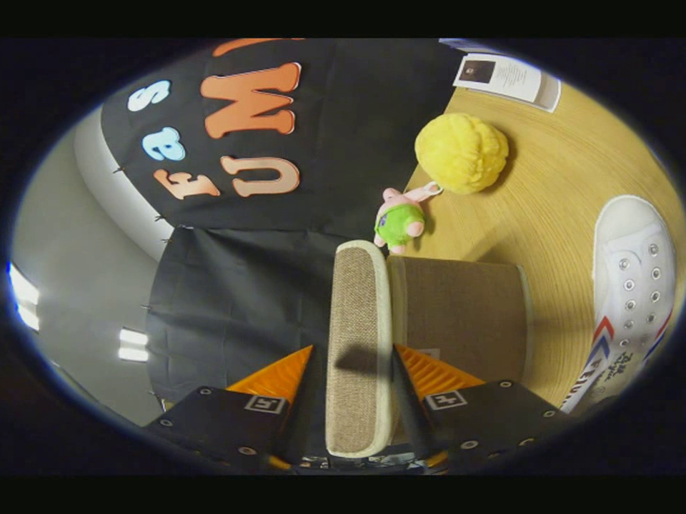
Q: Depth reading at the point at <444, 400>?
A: Somewhere near 6.6 centimeters.
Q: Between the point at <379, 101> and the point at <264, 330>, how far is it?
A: I'd say 97.2 centimeters.
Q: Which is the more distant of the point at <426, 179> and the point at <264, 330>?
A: The point at <264, 330> sits farther back.
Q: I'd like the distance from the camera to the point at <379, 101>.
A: 45.3 centimeters.
